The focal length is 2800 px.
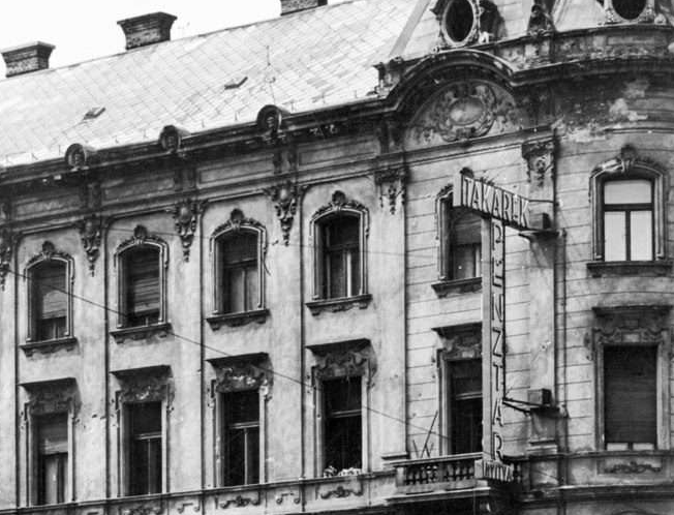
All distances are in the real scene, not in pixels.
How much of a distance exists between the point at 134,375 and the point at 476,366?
881 cm

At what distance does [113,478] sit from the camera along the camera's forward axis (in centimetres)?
6078

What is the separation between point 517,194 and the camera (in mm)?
55031

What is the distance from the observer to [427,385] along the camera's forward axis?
56.0 metres

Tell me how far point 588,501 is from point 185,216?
1159 centimetres

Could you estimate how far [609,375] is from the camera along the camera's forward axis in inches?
2149

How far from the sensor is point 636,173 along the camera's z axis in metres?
54.8

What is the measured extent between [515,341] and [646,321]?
2627 millimetres

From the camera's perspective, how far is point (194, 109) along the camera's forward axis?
206 ft

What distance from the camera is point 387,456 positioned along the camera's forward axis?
185 ft

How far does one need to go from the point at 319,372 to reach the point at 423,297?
2949 mm

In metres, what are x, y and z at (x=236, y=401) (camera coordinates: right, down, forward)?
(-2.13, 3.05, 59.16)

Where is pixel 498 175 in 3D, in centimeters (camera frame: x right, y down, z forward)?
(322, -163, 5576)

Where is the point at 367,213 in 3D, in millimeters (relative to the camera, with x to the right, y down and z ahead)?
(624, -900, 57412)

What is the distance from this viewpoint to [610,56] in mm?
54355

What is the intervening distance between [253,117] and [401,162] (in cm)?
461

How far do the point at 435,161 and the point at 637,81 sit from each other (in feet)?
15.0

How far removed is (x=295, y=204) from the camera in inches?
2301
